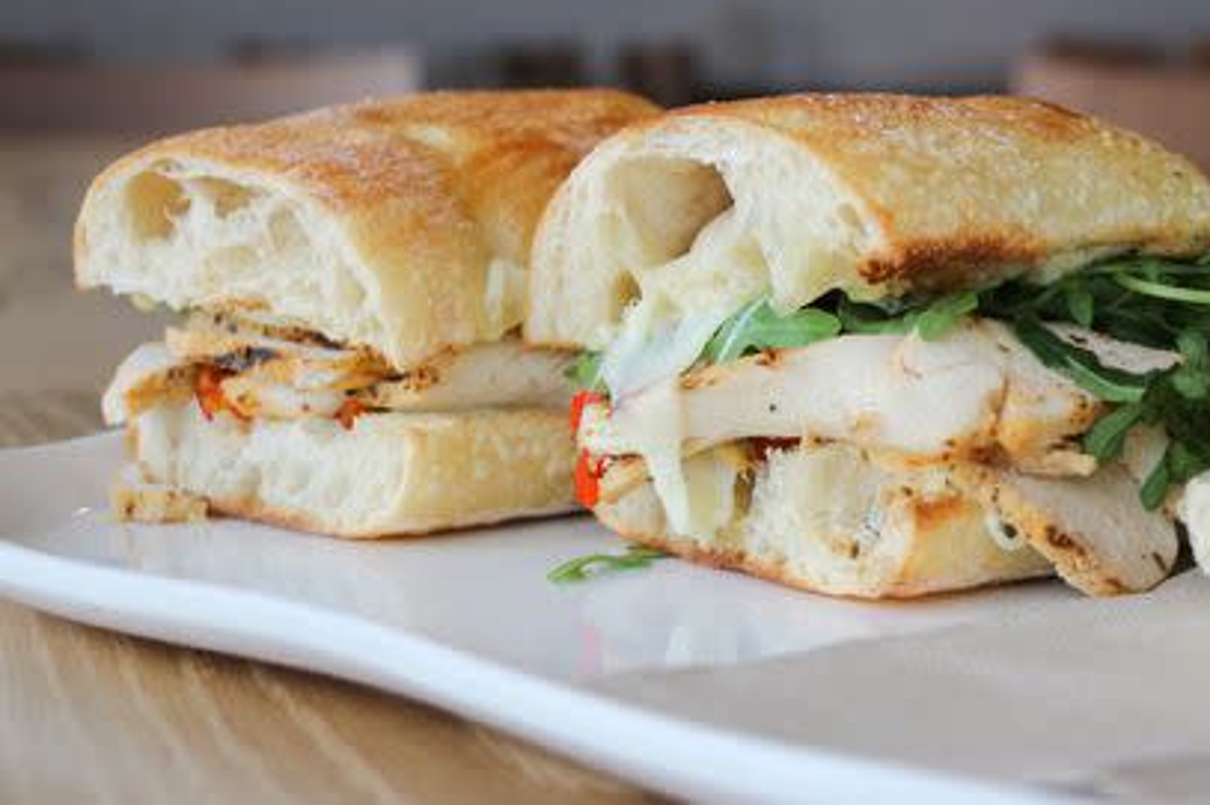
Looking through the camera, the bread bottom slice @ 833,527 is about 20.2in away.
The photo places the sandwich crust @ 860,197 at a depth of 19.6in.
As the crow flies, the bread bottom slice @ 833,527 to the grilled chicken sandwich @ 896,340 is 1.2in.
